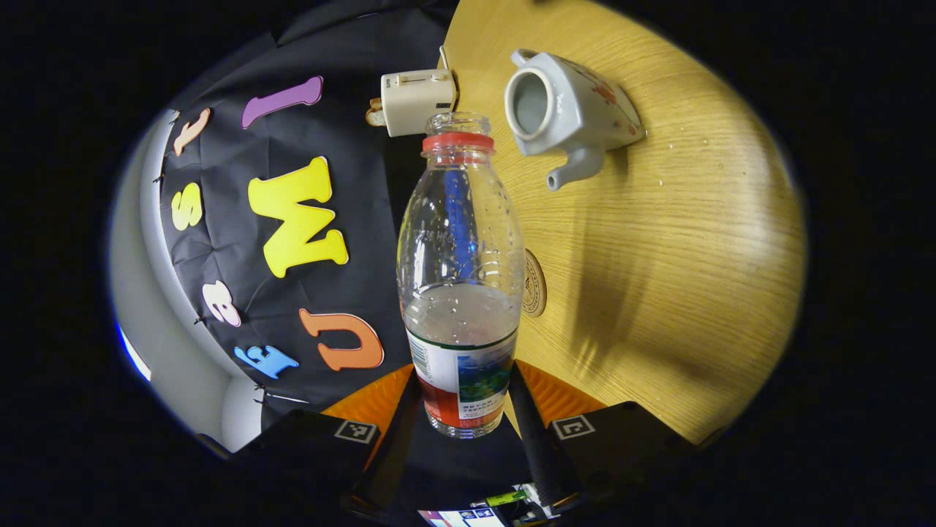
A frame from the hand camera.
In the real world, how wide is the bottle? Measure in centimeters.
5.5
